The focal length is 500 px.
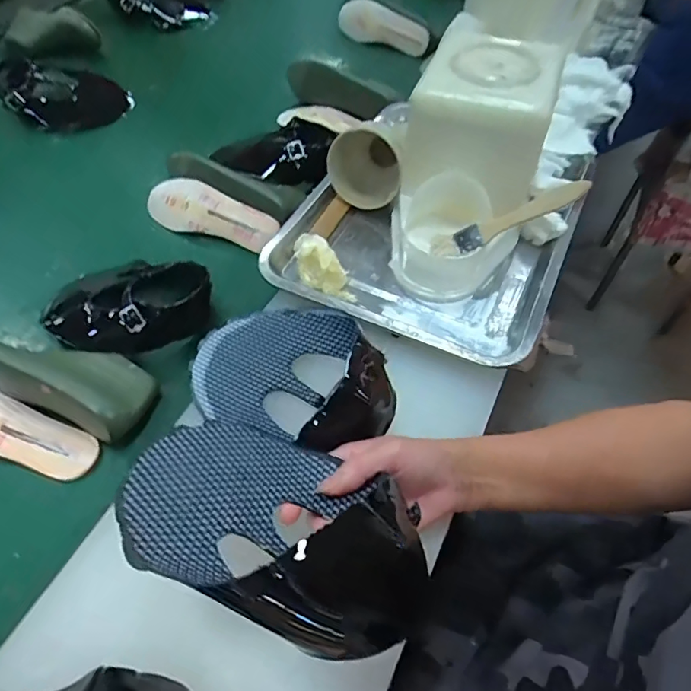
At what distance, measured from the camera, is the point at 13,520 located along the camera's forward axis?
0.437 metres

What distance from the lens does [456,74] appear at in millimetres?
470

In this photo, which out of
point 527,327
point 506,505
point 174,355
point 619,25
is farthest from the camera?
point 619,25

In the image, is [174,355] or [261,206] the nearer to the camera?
[174,355]

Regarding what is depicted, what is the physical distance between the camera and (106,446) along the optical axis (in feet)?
1.557

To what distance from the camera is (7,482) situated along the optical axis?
452 mm

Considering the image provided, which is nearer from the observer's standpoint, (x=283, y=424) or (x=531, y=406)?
(x=283, y=424)

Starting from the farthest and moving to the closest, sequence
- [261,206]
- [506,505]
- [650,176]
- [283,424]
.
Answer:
[650,176] → [261,206] → [283,424] → [506,505]

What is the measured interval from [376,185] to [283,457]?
38.4cm

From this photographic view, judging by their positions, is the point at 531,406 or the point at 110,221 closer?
the point at 110,221

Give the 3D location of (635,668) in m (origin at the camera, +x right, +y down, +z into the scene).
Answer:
(0.160, 0.178, 0.275)

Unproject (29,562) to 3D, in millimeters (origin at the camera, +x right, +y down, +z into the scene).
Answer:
(-266, 182, 419)

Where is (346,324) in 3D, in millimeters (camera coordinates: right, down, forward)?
(1, -19, 458)

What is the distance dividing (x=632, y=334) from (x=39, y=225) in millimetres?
1547

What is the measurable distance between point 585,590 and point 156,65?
104.5cm

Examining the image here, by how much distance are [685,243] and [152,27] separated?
49.02 inches

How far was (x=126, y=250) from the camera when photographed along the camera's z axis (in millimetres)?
668

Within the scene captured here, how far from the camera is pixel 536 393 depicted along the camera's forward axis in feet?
4.234

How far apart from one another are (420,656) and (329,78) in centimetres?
79.5

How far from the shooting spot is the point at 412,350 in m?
0.472

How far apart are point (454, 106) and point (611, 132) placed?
1.244 feet

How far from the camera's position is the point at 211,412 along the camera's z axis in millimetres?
439

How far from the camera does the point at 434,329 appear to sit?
499mm
